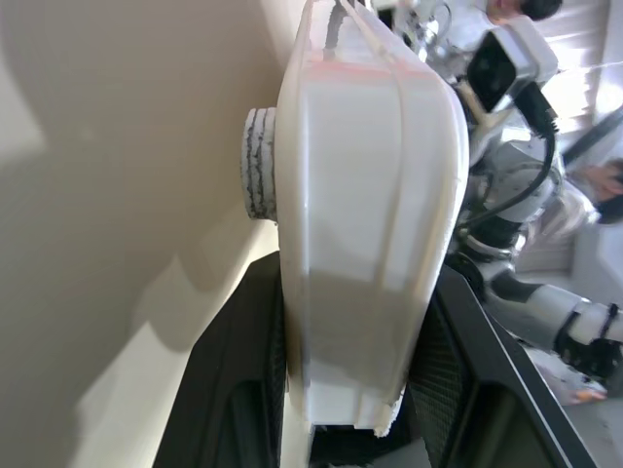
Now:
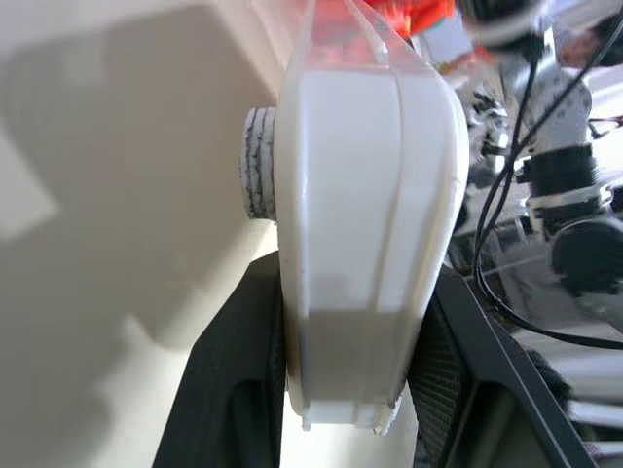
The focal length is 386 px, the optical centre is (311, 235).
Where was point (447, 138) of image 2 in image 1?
on the gripper
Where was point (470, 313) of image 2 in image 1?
on the gripper
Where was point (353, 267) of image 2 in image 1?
moved
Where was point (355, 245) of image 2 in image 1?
moved
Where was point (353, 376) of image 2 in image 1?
moved
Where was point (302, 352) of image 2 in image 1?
on the gripper
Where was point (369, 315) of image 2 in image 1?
moved
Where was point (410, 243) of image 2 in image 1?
moved
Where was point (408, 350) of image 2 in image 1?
on the gripper
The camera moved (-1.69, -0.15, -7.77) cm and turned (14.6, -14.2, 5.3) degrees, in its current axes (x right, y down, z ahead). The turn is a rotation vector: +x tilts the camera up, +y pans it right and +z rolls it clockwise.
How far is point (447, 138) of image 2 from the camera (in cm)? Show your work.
Same point in image 1: it moves with the camera, so can't triangulate
Depth ≈ 5.8 cm
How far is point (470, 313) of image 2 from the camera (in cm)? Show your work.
Same point in image 1: it moves with the camera, so can't triangulate
Depth ≈ 6.6 cm
